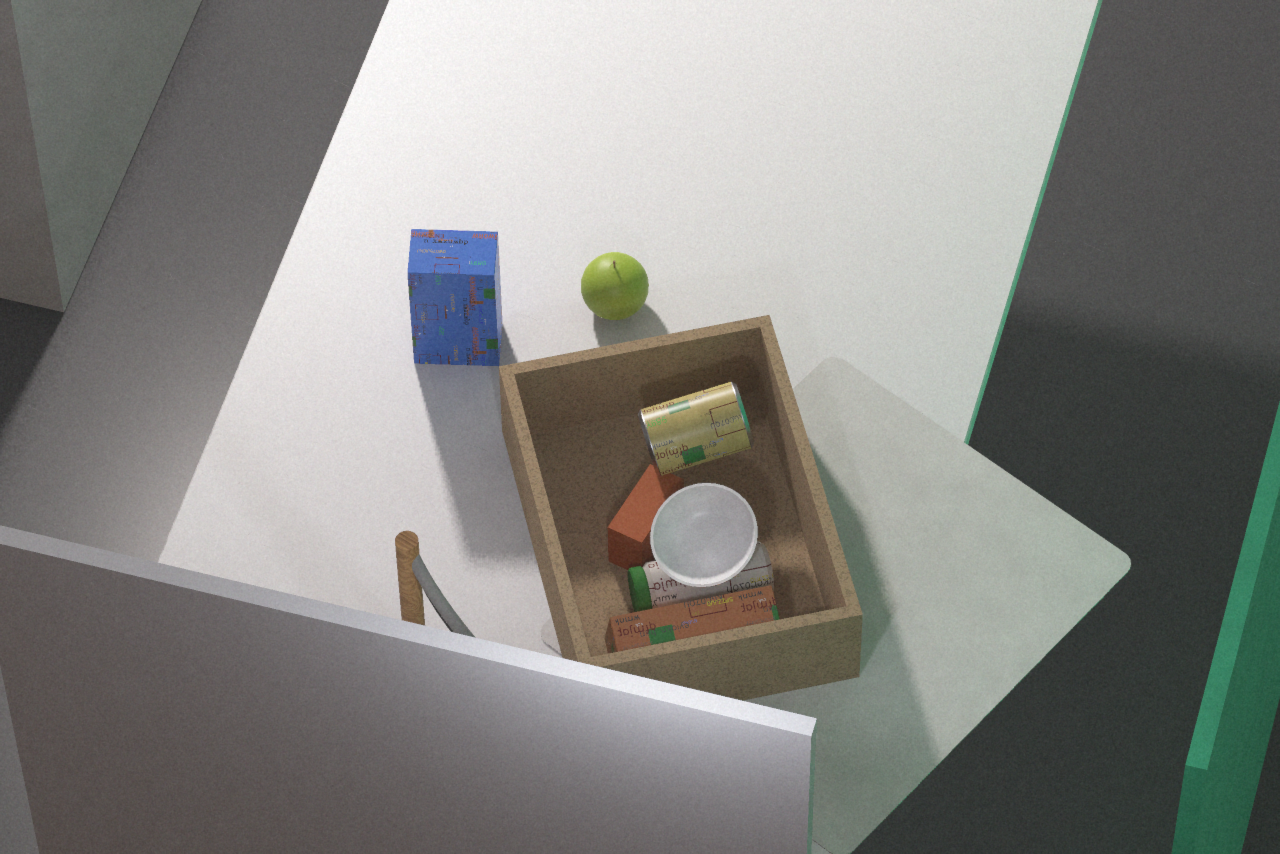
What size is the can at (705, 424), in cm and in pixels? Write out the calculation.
Real span ~ 10.9 cm
Endpoints: (646, 443), (745, 413)
Span in pixels = sqrt((745 - 646)**2 + (443 - 413)**2) = 103 px
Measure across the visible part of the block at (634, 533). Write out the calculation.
Real span ~ 10.5 cm
Endpoints: (621, 566), (658, 475)
Span in pixels = sqrt((658 - 621)**2 + (566 - 475)**2) = 98 px
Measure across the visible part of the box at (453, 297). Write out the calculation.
Real span ~ 9.9 cm
Endpoints: (409, 297), (500, 297)
Span in pixels = 500 - 409 = 91 px
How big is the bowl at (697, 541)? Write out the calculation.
Real span ~ 11.3 cm
Endpoints: (666, 573), (741, 497)
Span in pixels = sqrt((741 - 666)**2 + (573 - 497)**2) = 107 px
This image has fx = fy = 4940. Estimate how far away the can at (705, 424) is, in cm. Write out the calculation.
Distance = focal length * real span / span in pixels = 4940 * 10.9 / 103 = 522.8 cm
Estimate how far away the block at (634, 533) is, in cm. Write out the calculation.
Distance = focal length * real span / span in pixels = 4940 * 10.5 / 98 = 529.3 cm
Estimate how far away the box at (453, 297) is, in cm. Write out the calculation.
Distance = focal length * real span / span in pixels = 4940 * 9.9 / 91 = 537.4 cm
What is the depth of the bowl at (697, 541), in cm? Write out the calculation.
Distance = focal length * real span / span in pixels = 4940 * 11.3 / 107 = 521.7 cm
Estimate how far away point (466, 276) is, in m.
5.329
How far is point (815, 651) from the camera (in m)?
5.156
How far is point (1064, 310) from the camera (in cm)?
645.2
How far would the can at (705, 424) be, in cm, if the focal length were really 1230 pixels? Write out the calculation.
Distance = focal length * real span / span in pixels = 1230 * 10.9 / 103 = 130.2 cm
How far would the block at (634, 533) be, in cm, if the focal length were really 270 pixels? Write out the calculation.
Distance = focal length * real span / span in pixels = 270 * 10.5 / 98 = 28.9 cm
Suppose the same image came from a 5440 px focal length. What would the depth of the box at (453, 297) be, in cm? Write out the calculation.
Distance = focal length * real span / span in pixels = 5440 * 9.9 / 91 = 591.8 cm
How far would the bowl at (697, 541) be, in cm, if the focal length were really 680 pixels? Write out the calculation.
Distance = focal length * real span / span in pixels = 680 * 11.3 / 107 = 71.8 cm
